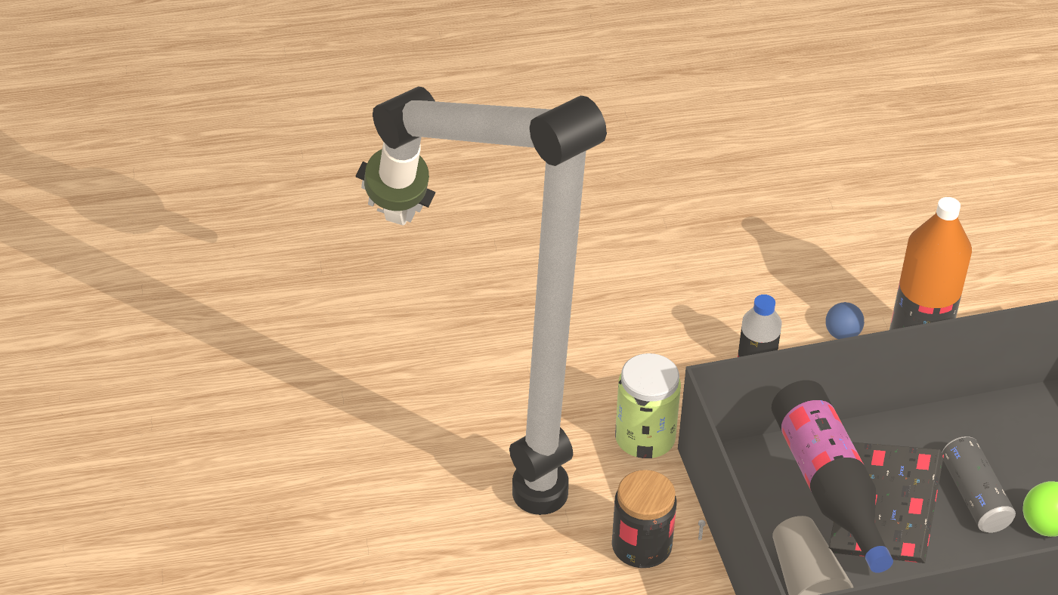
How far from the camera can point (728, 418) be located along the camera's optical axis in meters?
2.63

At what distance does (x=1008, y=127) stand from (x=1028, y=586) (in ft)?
3.39

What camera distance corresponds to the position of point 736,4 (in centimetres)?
339.2

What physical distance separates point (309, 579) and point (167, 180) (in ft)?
2.76

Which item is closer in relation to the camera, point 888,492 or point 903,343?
point 888,492

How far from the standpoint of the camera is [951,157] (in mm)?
3101

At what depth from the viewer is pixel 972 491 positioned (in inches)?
100.23

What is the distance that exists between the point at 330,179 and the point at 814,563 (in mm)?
1074

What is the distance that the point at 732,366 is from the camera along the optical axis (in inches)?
100.37

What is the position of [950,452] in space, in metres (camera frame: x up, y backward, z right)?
(-0.213, -2.596, 0.579)

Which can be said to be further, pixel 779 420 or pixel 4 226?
pixel 4 226

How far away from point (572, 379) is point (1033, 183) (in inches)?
34.24

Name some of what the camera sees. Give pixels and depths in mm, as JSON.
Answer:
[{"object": "jar", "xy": [644, 519], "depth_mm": 2431}, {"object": "bottle", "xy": [760, 328], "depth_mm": 2678}]

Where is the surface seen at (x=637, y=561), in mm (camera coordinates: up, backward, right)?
(-348, -2491, 143)

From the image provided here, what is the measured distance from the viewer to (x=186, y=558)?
251.1 centimetres

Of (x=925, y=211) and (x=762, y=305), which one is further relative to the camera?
(x=925, y=211)

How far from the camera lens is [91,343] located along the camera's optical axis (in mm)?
2786

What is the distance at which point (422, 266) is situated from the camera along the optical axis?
114.45 inches
